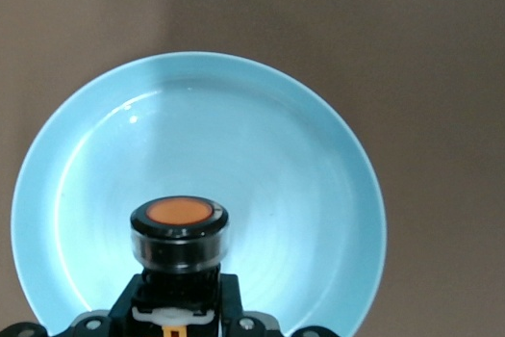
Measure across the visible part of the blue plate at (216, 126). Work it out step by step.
True span ≈ 17.7 cm
Edge pixels: (16, 191), (381, 197)
Apparent span = √((381 − 16)² + (197 − 191)²) = 365 px
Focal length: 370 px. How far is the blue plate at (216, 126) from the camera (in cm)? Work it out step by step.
Depth = focal length × true span ÷ apparent span = 370 × 17.7 ÷ 365 = 17.9 cm
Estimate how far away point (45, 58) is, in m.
0.191
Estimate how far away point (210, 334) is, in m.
0.122
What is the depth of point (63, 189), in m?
0.194
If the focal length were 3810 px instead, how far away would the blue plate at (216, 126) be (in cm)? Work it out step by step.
Depth = focal length × true span ÷ apparent span = 3810 × 17.7 ÷ 365 = 184.8 cm
